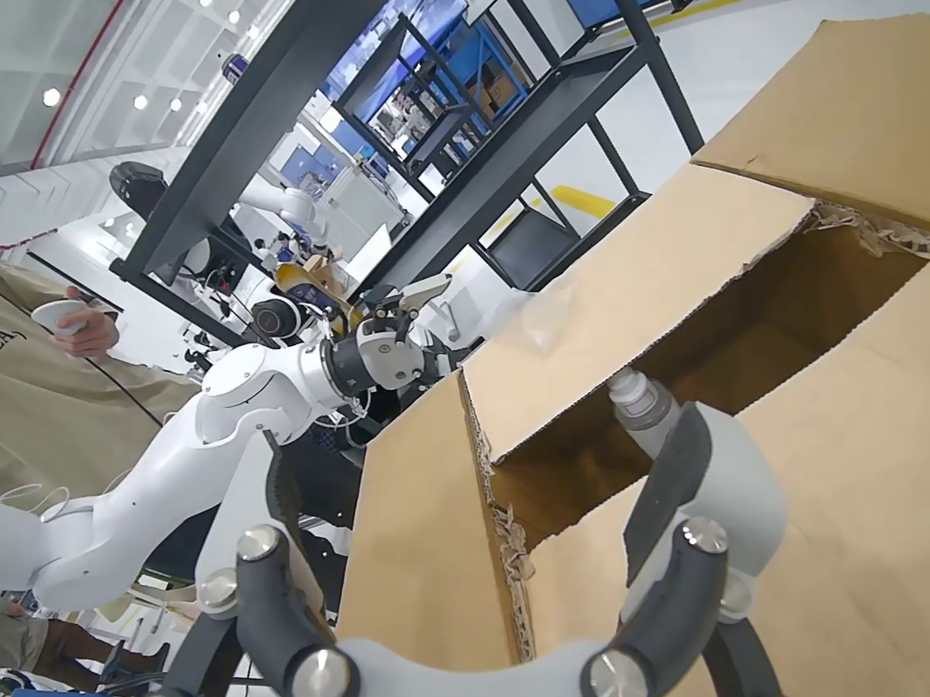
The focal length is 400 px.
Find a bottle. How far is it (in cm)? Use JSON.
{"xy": [645, 408], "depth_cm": 25.8}
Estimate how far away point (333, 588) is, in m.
0.767
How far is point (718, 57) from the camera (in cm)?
187.6
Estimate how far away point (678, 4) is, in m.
2.574
